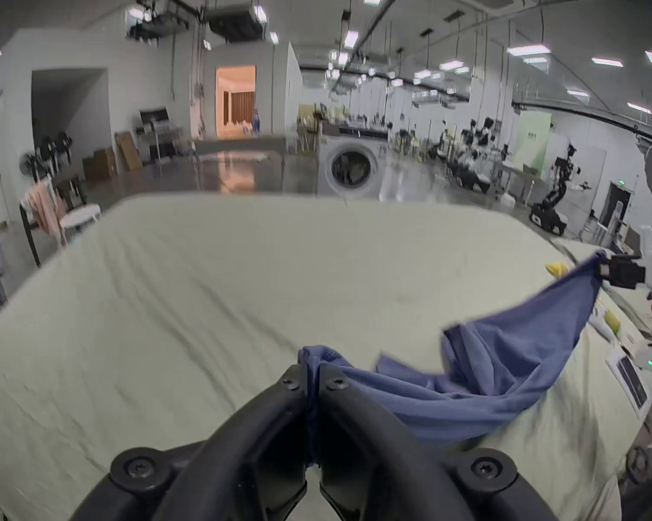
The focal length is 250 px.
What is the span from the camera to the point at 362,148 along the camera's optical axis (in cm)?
196.7

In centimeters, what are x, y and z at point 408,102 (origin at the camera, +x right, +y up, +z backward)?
(267.5, 502.1, -655.2)

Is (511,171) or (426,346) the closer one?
(426,346)

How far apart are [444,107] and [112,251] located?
908.8 cm

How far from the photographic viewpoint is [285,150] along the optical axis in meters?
1.90

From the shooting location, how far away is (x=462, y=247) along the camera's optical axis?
0.72 m

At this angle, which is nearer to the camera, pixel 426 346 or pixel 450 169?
pixel 426 346

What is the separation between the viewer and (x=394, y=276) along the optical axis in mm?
549

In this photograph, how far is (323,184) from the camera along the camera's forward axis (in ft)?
6.97

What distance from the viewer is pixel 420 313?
0.45 metres

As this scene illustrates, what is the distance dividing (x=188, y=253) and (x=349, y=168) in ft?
6.15

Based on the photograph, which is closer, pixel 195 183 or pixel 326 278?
pixel 326 278

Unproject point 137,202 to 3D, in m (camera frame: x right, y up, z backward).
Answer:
(-0.775, 0.243, -0.804)

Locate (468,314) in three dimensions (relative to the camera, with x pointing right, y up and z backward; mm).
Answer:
(301, -113, -458)

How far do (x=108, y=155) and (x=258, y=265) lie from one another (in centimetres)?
543.2

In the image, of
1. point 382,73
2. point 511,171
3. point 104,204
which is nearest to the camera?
point 104,204

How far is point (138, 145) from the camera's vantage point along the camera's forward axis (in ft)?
13.60

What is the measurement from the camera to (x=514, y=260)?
0.68 metres

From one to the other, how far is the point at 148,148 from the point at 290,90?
13.708 feet

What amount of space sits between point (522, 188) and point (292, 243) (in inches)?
249.89

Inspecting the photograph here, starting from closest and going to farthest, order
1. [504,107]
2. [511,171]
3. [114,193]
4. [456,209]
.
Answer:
[456,209] → [114,193] → [511,171] → [504,107]

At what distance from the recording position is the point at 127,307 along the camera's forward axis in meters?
0.36

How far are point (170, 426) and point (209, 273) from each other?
321 millimetres
